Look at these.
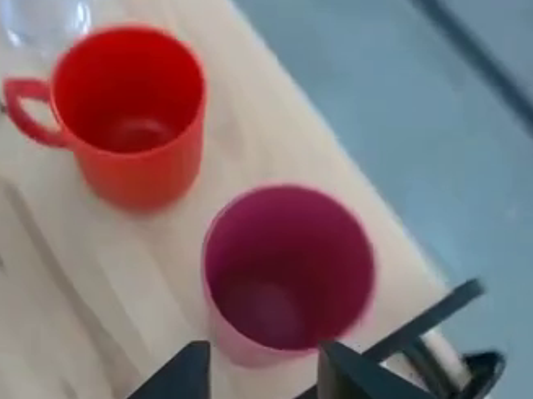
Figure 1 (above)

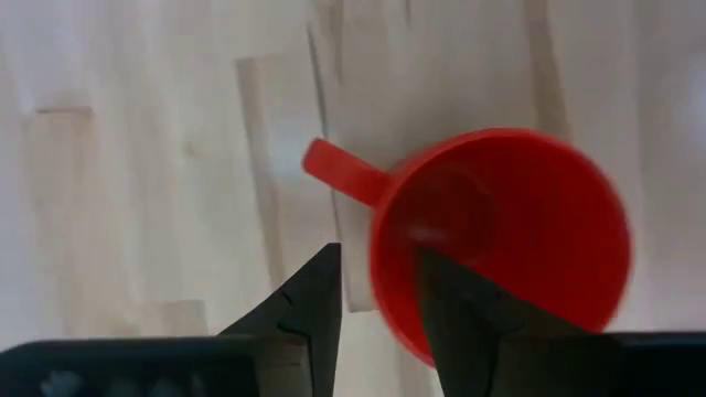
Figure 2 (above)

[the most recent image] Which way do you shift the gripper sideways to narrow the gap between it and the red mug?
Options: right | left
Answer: right
